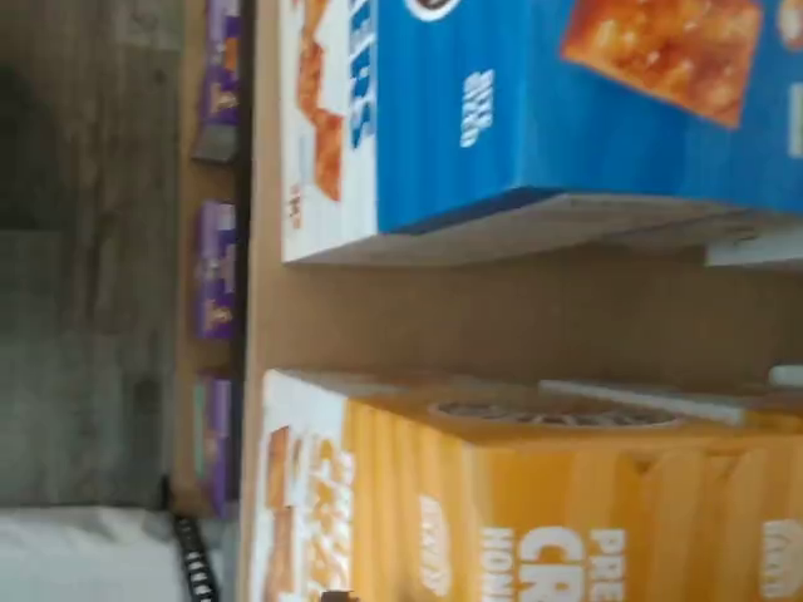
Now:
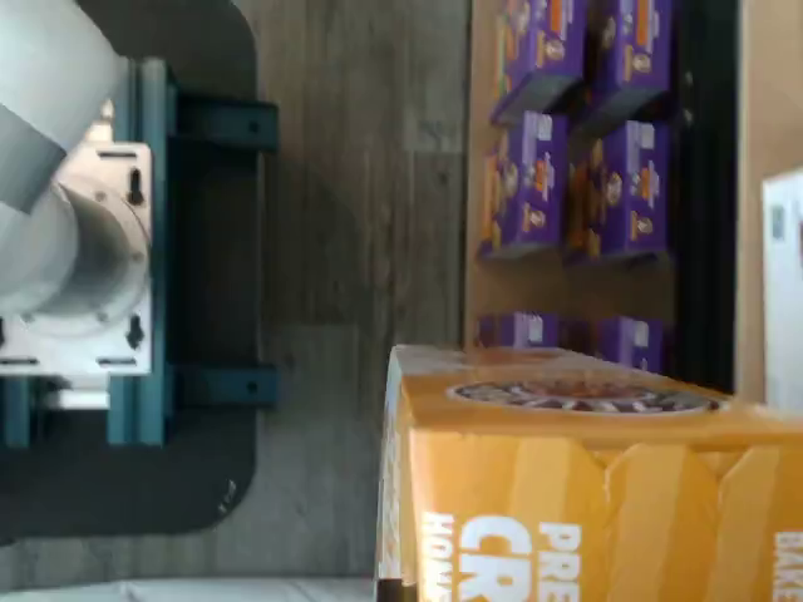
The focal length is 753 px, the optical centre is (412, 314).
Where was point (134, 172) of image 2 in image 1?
out of view
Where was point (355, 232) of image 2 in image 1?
[54, 129]
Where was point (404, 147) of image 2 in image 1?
[113, 38]
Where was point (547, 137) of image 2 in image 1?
[237, 12]
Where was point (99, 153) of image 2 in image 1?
out of view
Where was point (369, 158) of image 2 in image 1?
[71, 47]
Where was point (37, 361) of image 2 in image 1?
out of view
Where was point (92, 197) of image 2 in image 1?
out of view
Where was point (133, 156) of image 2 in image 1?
out of view
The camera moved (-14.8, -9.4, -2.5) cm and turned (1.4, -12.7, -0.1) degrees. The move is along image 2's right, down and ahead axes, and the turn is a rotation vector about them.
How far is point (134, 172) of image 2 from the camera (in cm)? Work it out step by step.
Match in image 1: out of view, so can't triangulate
Depth by eye ≈ 63.5 cm
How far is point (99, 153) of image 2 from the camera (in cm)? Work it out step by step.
Match in image 1: out of view, so can't triangulate
Depth by eye ≈ 63.0 cm
